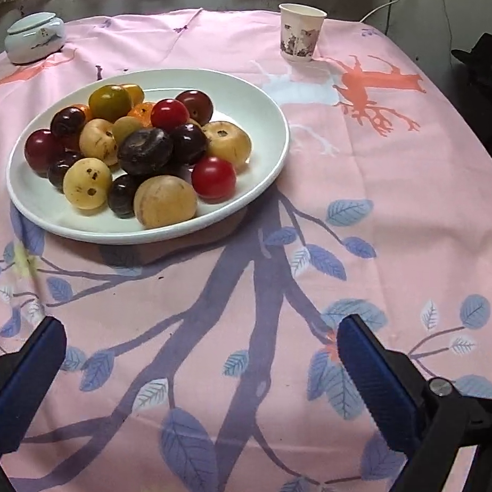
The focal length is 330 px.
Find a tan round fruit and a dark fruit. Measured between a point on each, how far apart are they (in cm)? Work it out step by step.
Tan round fruit: at (164, 201), depth ≈ 20.7 cm
Dark fruit: at (147, 150), depth ≈ 21.9 cm
Difference across the image ≈ 3.9 cm
Depth difference = 21.9 − 20.7 = 1.2 cm
Total distance = √(difference across the image² + depth difference²) = √(3.9² + 1.2²) = 4.1 cm
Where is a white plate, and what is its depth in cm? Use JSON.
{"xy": [238, 103], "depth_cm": 32.3}
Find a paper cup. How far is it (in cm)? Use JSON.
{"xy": [301, 21], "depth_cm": 39.2}
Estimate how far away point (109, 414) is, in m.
0.155
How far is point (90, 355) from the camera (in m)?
0.180
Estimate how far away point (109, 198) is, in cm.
23.6
